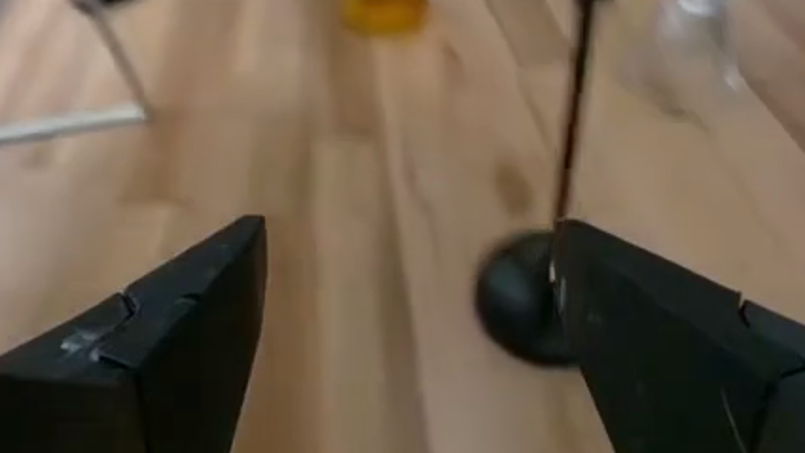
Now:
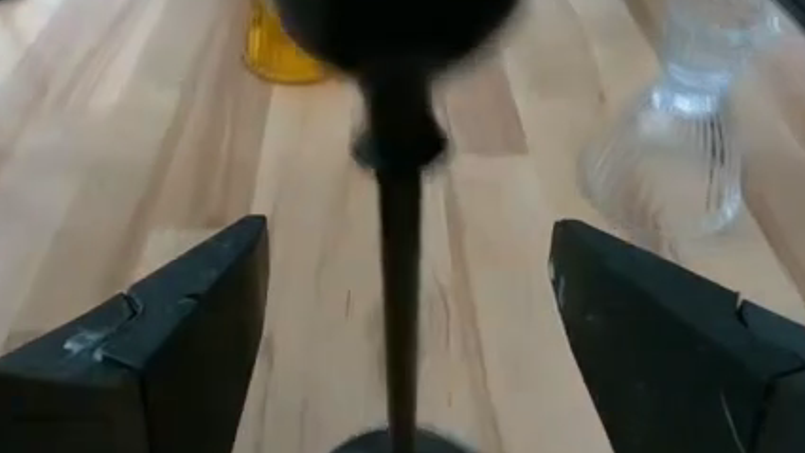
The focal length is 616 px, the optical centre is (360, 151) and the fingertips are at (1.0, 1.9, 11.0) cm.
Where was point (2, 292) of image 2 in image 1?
[226, 199]
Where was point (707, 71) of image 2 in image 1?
out of view
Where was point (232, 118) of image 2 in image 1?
[347, 66]
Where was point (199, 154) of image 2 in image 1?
[334, 93]
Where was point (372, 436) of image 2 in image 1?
[514, 241]
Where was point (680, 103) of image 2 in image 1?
[685, 6]
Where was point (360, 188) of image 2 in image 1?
[462, 98]
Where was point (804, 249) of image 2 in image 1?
[792, 105]
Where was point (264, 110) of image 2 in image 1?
[370, 57]
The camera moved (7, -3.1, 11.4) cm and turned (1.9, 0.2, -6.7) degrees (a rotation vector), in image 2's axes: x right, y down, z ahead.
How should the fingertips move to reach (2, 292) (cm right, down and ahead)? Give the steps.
Match in image 1: (226, 199)
Lens distortion: small
With the camera's turn undone = (226, 199) rotated by (-1.9, -0.2, 6.7) degrees = (217, 203)
Parallax in x = 217 - 2 = 215 px
Pixels from centre = 217 - 360 = -143 px
Depth = (focal length * move right - pixels from centre * move ahead) / parallax = (616 * 7 - (-143) * 11.4) / 215 = (4312 - (-1630.2)) / 215 = 5942.2 / 215 = 27.6 cm
Right of the camera ~ -16.2 cm
Down from the camera ~ 6.4 cm
Offset = (right, down, depth) - fingertips = (-16.2, 6.4, 27.6) - (1.0, 1.9, 11.0) = (-17.2, 4.5, 16.6) cm
Between the fingers? no
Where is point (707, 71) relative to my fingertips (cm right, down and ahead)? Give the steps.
Match in image 1: out of view, so can't triangulate
Depth by eye ~ 30.9 cm
Right of the camera ~ 17.6 cm
Down from the camera ~ -4.1 cm
Offset = (right, down, depth) - fingertips = (17.6, -4.1, 30.9) - (1.0, 1.9, 11.0) = (16.6, -6.0, 19.9) cm
Between the fingers? no
